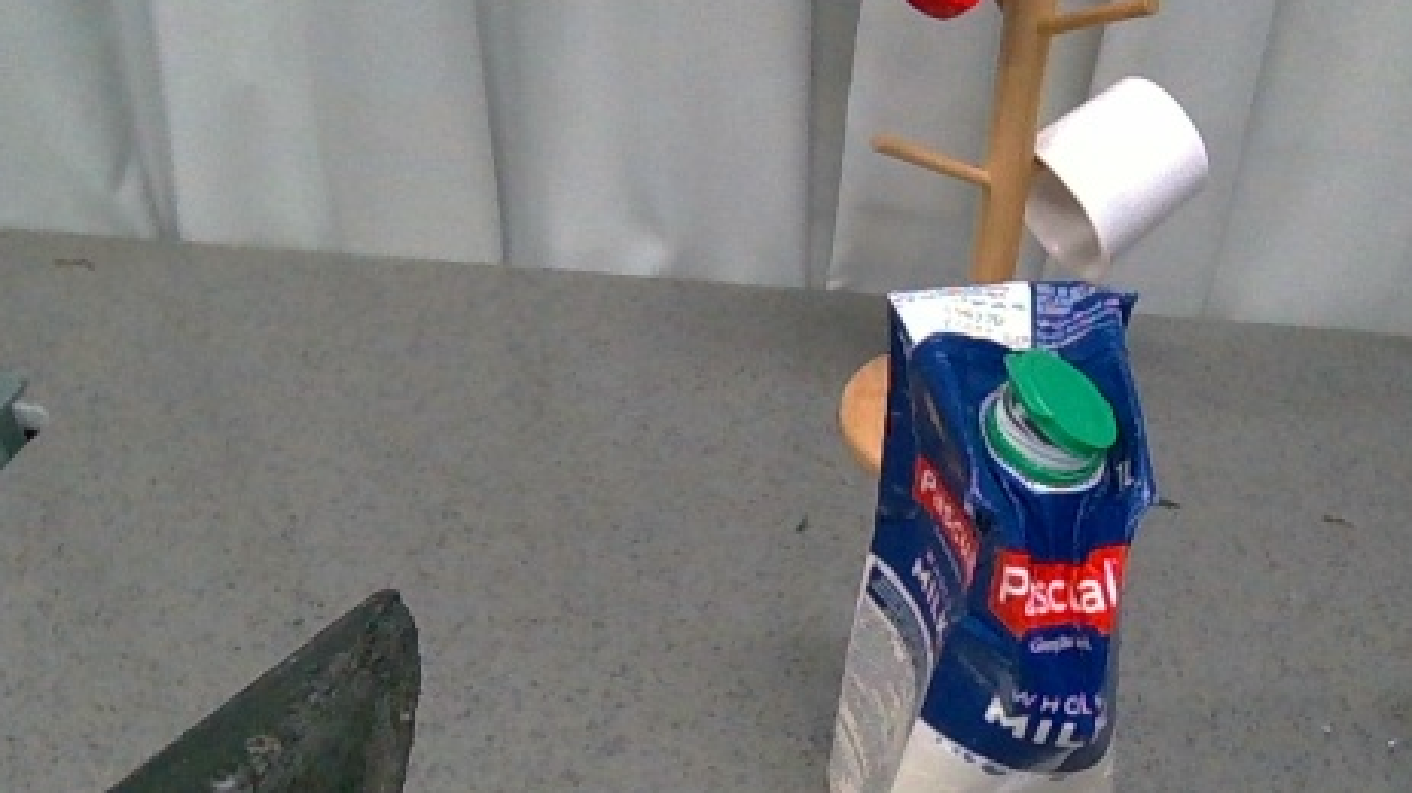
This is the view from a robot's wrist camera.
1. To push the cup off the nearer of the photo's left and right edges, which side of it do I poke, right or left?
Left.
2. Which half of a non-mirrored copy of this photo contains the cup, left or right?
Right.
